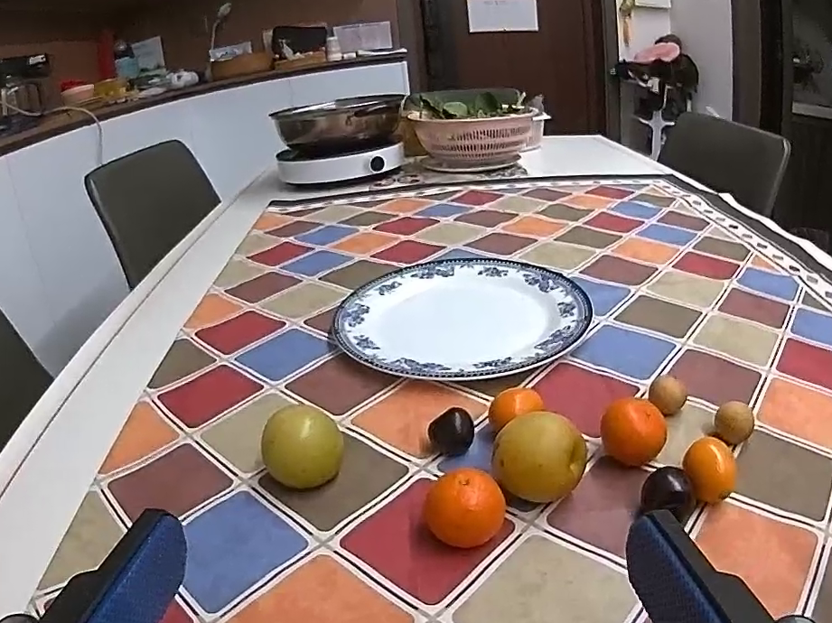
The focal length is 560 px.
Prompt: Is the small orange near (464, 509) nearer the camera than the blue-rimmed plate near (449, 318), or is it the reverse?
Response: The small orange.

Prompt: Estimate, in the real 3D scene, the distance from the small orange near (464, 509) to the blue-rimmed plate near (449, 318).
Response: About 249 mm.

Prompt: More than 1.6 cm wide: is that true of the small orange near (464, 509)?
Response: Yes.

